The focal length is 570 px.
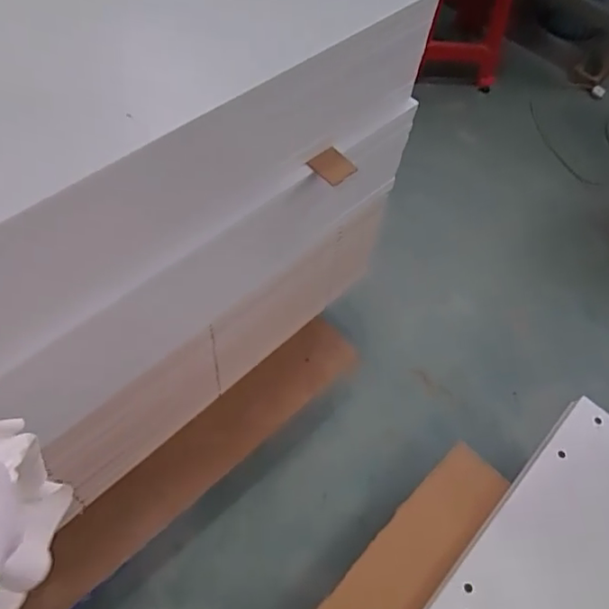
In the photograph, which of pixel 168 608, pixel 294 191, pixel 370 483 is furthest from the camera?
pixel 370 483

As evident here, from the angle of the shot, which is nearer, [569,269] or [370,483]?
[370,483]

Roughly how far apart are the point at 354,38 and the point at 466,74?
1512 millimetres

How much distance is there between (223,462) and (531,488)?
0.601 meters

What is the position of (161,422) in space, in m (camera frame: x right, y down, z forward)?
(-0.252, 0.209, 1.012)

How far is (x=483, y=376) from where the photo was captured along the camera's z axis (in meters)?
1.431

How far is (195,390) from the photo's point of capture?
103.4 centimetres

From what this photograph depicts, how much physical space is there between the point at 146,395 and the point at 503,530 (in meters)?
0.692

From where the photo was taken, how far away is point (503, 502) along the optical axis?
3.547 ft

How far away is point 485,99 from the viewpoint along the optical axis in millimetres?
2003

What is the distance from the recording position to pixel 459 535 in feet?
3.465

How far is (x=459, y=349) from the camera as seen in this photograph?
1460 millimetres

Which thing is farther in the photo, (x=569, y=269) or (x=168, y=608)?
(x=569, y=269)

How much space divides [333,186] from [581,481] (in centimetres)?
74.2

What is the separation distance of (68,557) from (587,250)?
159.0 cm

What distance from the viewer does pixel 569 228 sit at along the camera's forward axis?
1772 mm

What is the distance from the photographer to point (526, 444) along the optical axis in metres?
1.336

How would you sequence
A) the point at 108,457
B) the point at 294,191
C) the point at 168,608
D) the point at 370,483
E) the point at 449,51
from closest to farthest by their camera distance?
the point at 294,191 → the point at 108,457 → the point at 168,608 → the point at 370,483 → the point at 449,51

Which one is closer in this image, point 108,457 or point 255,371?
point 108,457

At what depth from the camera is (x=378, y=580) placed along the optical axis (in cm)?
100.9

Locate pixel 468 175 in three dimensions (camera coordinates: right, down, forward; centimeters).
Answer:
(49.6, -39.0, 172.8)

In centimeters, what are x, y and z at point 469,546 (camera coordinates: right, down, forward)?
(30.0, 43.9, 104.0)

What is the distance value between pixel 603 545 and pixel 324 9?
109.0cm
